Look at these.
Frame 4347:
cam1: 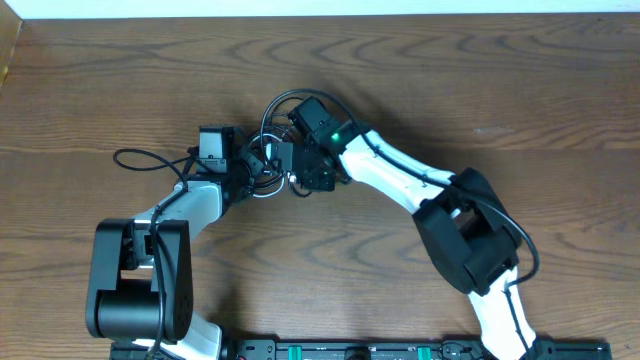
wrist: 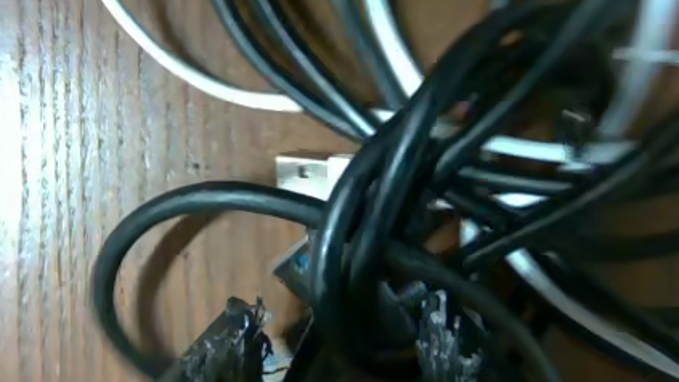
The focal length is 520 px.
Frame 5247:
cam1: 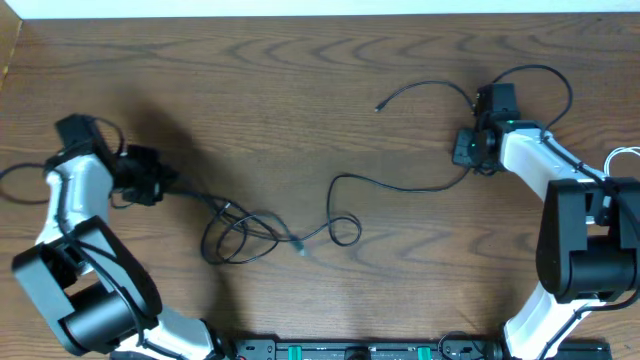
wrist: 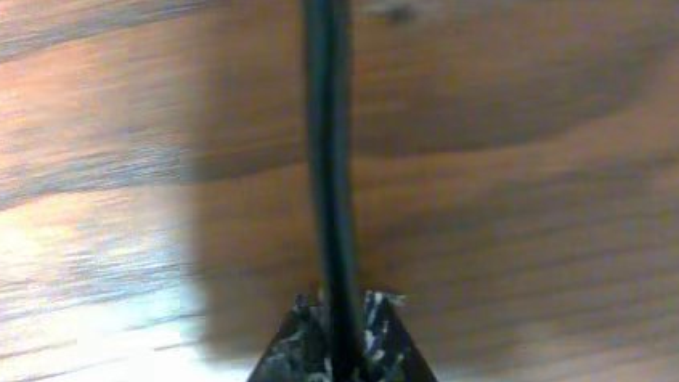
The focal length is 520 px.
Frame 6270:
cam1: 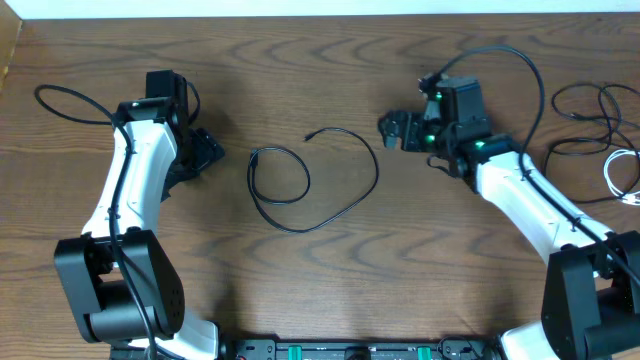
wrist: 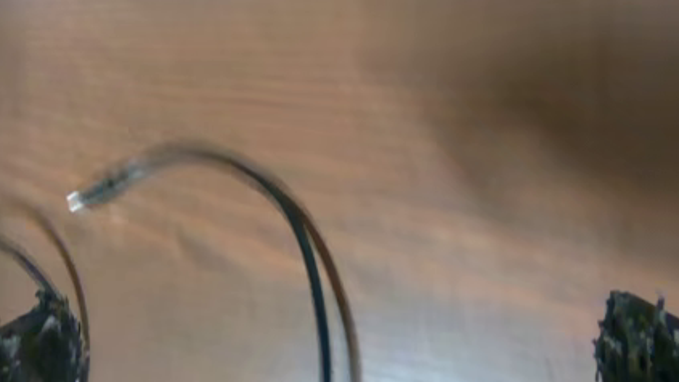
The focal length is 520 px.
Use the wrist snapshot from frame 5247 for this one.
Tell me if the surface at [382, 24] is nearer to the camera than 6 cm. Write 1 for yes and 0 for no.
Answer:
0
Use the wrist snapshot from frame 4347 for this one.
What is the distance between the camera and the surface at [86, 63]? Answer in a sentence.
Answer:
Relative to the camera, the surface at [86, 63] sits at a depth of 10.5 cm.
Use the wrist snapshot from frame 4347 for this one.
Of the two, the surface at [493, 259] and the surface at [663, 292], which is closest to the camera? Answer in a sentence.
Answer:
When the surface at [493, 259] and the surface at [663, 292] are compared by distance to the camera, the closer is the surface at [493, 259].
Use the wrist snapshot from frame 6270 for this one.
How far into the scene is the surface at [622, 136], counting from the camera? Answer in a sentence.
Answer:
From where the picture was taken, the surface at [622, 136] is about 18.4 cm away.
